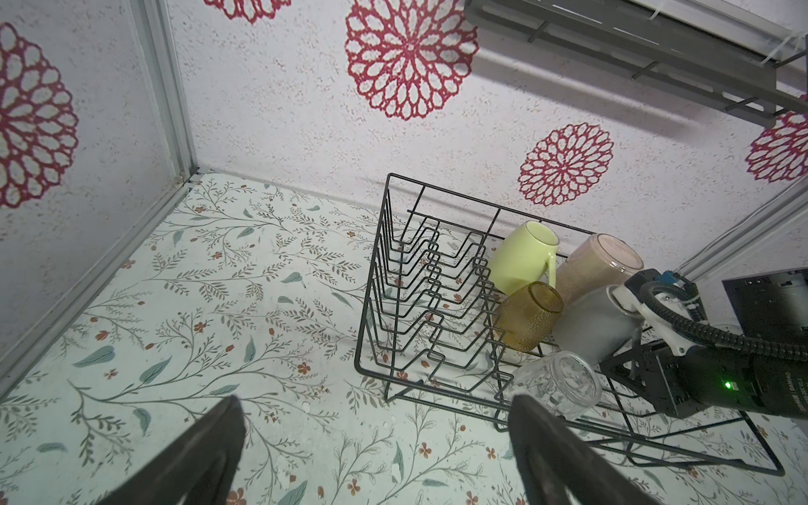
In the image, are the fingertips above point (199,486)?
Yes.
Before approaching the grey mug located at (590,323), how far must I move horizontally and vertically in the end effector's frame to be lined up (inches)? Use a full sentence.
Move the gripper 12.3 in to the right and 7.3 in down.
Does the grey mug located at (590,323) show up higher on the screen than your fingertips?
Yes.
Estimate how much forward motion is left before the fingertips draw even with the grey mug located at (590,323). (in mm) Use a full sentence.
Counting only the direction the gripper points, the grey mug located at (590,323) is ahead of the jaw tips by 258 mm.
